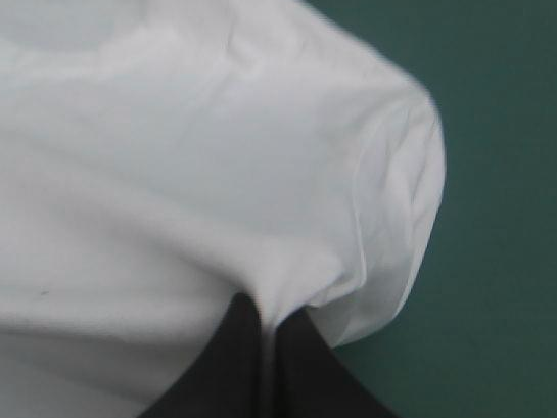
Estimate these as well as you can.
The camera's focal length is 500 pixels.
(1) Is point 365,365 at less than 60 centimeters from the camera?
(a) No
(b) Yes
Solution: (b) Yes
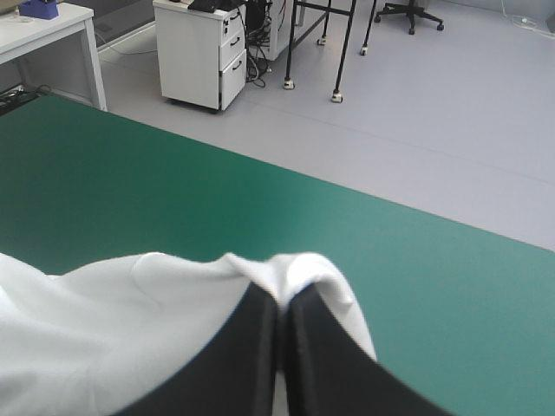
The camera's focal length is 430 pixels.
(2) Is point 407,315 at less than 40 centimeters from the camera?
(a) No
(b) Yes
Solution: (a) No
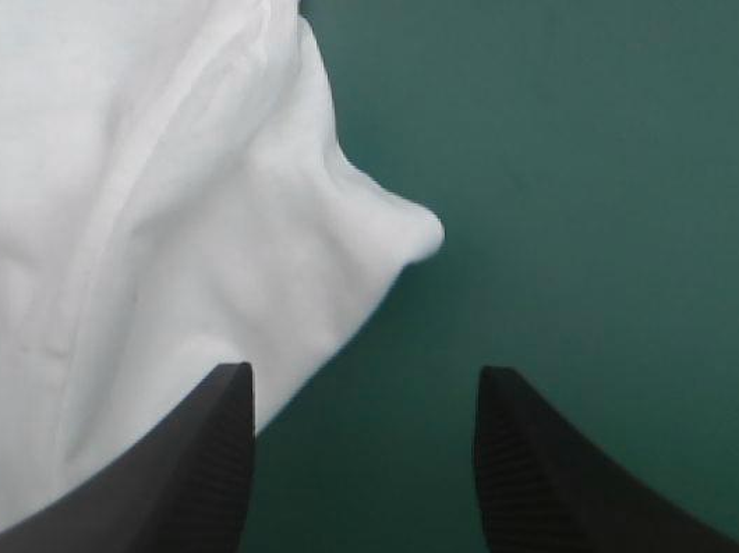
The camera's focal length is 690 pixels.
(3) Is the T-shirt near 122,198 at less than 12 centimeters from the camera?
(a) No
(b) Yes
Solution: (a) No
